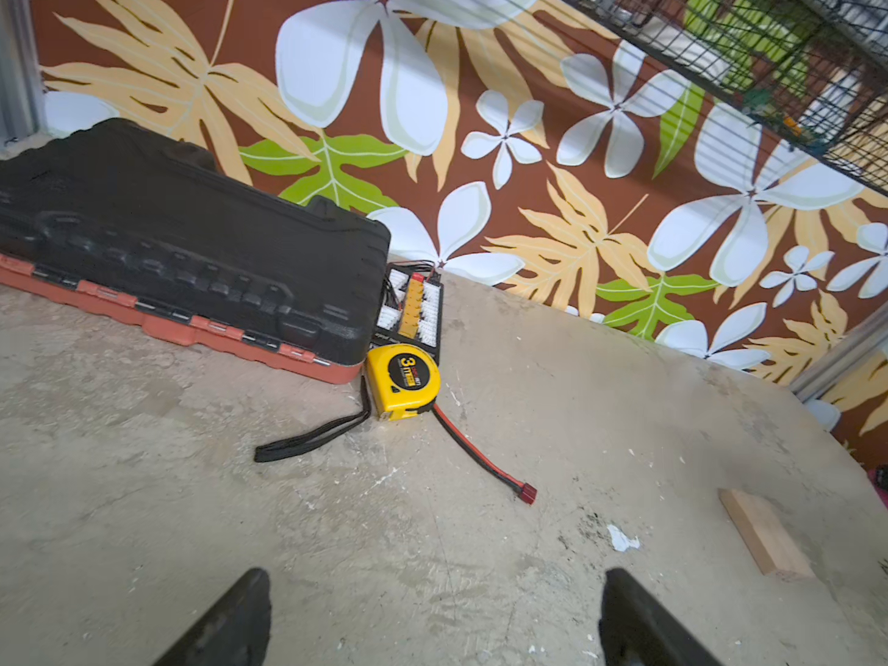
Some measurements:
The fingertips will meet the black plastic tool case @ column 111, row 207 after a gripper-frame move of twenty-two centimetres to the left, five centimetres up and twenty-four centimetres forward.
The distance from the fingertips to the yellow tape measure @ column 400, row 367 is twenty-four centimetres.
